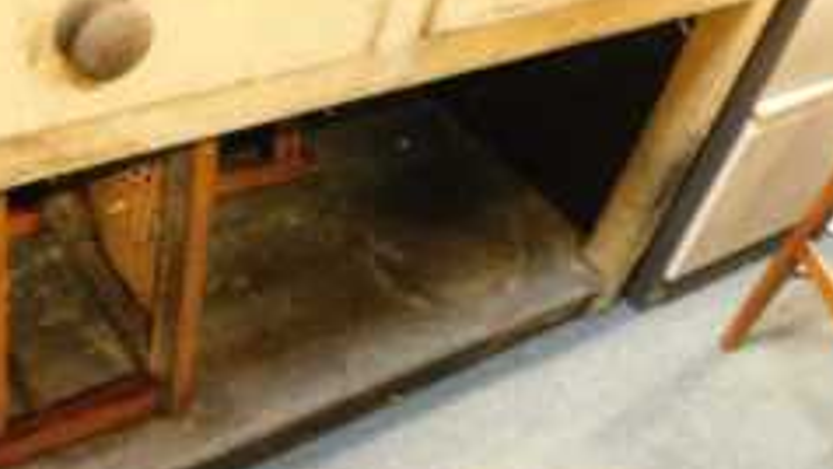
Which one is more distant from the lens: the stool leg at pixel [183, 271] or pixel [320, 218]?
pixel [320, 218]
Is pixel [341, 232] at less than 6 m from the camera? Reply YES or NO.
YES
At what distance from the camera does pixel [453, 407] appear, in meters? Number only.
2.38
